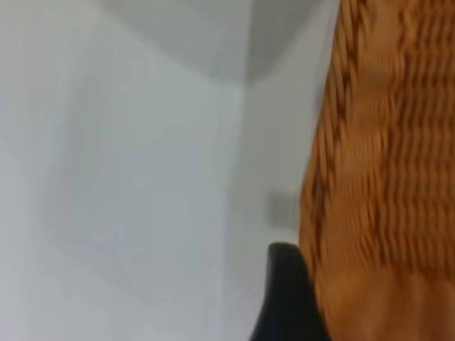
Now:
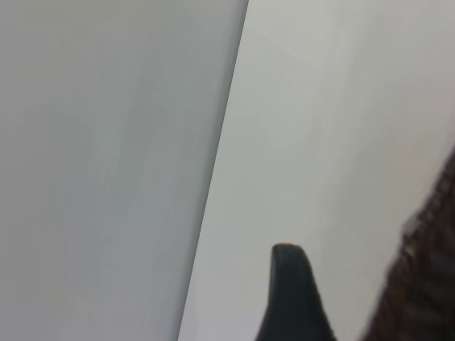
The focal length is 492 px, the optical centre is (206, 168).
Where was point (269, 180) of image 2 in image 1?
[53, 146]
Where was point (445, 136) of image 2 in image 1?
[299, 44]
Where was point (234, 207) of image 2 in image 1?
[10, 195]
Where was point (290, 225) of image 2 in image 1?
[97, 211]
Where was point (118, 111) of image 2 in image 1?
out of view
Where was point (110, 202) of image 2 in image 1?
out of view
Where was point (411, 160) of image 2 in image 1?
[254, 89]
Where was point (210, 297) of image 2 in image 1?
[6, 330]
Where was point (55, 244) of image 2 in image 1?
out of view
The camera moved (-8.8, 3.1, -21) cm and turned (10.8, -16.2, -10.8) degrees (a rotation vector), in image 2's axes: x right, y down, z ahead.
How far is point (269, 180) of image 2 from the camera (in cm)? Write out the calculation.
Same point in image 1: (53, 146)
Lens distortion: small
Corrected for the turn = (53, 146) rotated by (-10.8, 16.2, 10.8) degrees = (194, 224)
Shift in x = 194 − 269 = -75 px
Pixels from centre = 194 − 206 = -12 px
Depth = (focal length × move right − pixels from centre × move ahead) / shift = (492 × (-8.8) − (-12) × (-21)) / (-75) = (-4329.6 − 252) / (-75) = -4581.6 / (-75) = 61.1 cm
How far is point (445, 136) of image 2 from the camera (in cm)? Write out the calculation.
Same point in image 1: (299, 44)
Lens distortion: small
Corrected for the turn = (299, 44) rotated by (-10.8, 16.2, 10.8) degrees = (466, 166)
Shift in y = 166 − 136 = 30 px
Pixels from centre = 166 − 168 = -2 px
Depth = (focal length × move down − pixels from centre × move ahead) / shift = (492 × 3.1 − (-2) × (-21)) / 30 = (1525.2 − 42) / 30 = 1483.2 / 30 = 49.4 cm
